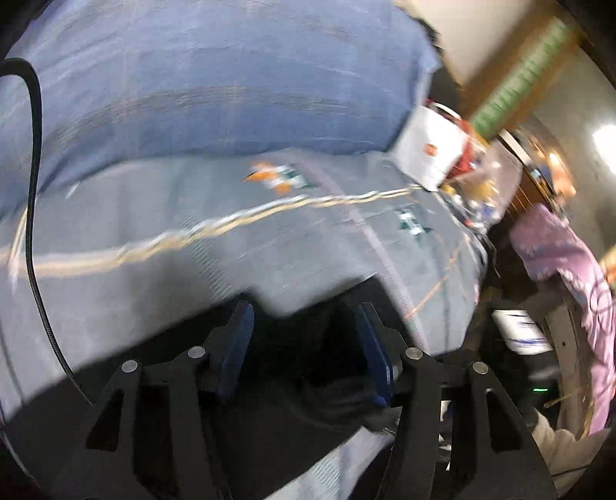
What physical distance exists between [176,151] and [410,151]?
0.596 metres

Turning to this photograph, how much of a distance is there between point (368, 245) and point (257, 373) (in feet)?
0.781

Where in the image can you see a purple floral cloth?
(570, 269)

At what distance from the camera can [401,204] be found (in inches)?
18.26

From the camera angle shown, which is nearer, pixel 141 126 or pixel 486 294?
pixel 141 126

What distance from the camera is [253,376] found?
0.161m

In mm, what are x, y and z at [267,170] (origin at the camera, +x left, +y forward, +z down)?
(57, 350, -126)

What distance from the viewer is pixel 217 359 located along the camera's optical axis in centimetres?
7.6

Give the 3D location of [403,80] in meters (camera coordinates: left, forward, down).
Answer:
(-0.268, 0.477, -0.464)

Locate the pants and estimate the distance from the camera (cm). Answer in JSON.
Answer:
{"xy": [308, 369], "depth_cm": 17.5}

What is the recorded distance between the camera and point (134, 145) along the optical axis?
23.0 cm

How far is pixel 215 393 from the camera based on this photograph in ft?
0.204

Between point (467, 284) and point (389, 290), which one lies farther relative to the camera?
point (467, 284)

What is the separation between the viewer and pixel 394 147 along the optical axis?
62.6 centimetres

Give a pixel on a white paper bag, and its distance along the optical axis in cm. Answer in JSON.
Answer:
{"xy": [431, 150], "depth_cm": 54.7}

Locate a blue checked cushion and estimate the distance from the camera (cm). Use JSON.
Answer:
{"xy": [212, 85], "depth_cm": 24.3}

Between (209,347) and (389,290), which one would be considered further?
(389,290)

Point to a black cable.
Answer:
[35, 192]

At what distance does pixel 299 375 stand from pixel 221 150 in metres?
0.340

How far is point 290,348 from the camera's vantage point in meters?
0.181

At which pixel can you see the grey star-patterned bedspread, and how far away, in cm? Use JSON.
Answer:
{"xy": [193, 215], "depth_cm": 23.6}

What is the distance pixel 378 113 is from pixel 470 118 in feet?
3.952

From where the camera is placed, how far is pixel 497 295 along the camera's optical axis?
83.5 cm
